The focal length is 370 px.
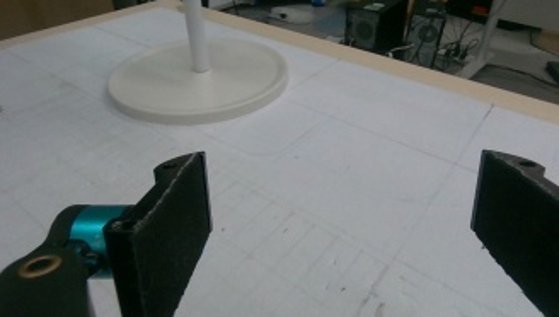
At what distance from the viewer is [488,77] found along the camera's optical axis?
1.896 metres

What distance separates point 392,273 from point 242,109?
0.735 ft

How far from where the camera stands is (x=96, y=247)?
0.247 feet

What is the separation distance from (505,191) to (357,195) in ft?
0.663

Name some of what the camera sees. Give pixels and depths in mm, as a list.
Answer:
- stand (198, 79): 432 mm

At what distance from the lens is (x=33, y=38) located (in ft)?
1.901

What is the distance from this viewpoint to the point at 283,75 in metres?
0.432

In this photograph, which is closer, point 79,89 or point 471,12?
point 79,89

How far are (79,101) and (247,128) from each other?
19.9 centimetres

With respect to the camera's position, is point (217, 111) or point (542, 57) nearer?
point (217, 111)

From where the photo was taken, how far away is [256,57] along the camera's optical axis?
18.84 inches

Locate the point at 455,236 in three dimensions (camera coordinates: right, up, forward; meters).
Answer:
(0.124, -0.055, 0.252)

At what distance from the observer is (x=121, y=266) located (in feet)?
0.220

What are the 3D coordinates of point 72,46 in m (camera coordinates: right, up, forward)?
(-0.295, 0.160, 0.548)

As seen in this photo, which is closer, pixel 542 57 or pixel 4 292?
pixel 4 292

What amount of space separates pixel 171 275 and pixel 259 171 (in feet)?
0.777

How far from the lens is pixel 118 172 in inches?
12.55

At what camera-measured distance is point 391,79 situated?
0.445m
